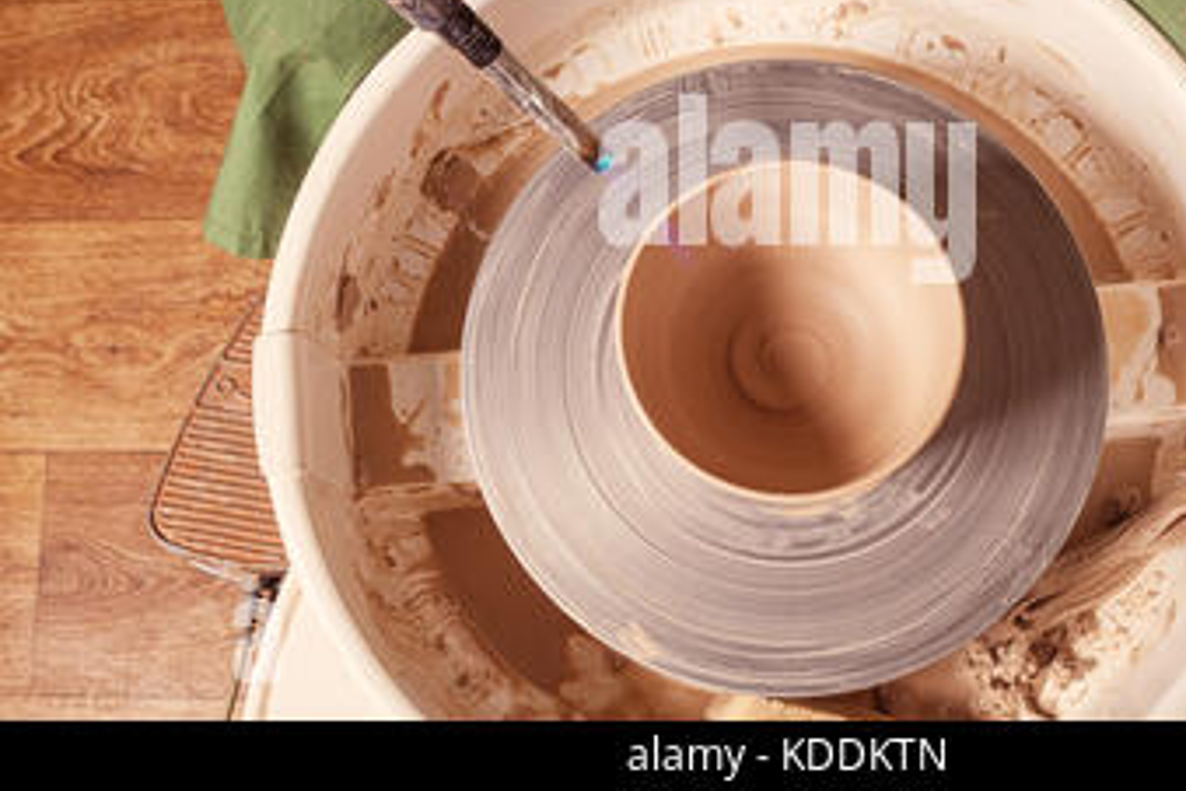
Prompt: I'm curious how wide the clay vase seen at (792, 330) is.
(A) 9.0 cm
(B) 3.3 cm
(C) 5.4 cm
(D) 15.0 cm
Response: D

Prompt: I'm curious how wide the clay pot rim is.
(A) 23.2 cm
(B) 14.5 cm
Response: B

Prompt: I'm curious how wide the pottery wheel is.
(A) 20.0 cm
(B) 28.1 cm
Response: B

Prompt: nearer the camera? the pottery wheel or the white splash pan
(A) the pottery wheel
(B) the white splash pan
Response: A

